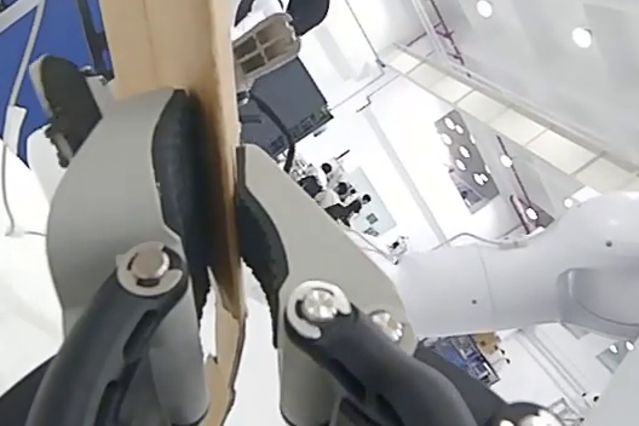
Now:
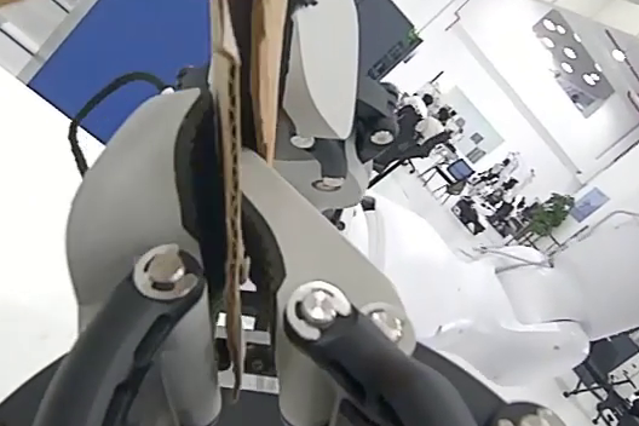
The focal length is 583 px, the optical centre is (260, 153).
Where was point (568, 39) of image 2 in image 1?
[464, 139]
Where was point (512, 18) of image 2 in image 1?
[417, 111]
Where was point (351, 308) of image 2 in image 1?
on the gripper
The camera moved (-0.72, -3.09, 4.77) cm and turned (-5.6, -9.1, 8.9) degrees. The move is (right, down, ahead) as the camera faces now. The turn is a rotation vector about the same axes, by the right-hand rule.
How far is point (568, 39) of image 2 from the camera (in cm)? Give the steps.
In image 1: (464, 139)
Lens distortion: small
Without the rotation = (464, 139) rotated by (5.6, 9.1, -8.9) degrees = (568, 37)
Shift in y = 37 - 39 = -2 px, too small to triangulate
Depth ≈ 609.1 cm
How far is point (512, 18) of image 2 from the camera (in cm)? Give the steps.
In image 1: (417, 111)
Lens distortion: small
Without the rotation = (417, 111) rotated by (5.6, 9.1, -8.9) degrees = (511, 16)
Shift in y = 16 - 18 = -2 px, too small to triangulate
Depth ≈ 620.6 cm
